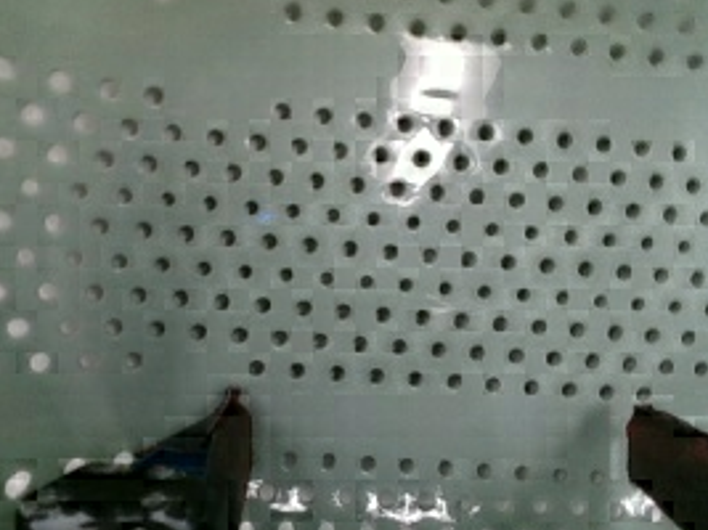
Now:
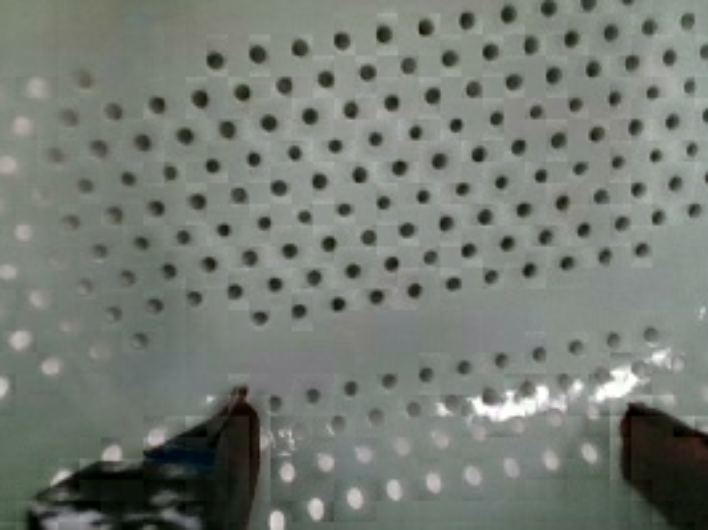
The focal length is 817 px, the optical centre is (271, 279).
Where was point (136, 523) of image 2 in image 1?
on the gripper
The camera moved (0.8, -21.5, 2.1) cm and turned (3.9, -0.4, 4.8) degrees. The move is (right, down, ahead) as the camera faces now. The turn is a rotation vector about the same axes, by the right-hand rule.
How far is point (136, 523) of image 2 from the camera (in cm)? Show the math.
In image 1: it moves with the camera, so can't triangulate
Estimated depth ≈ 10.6 cm
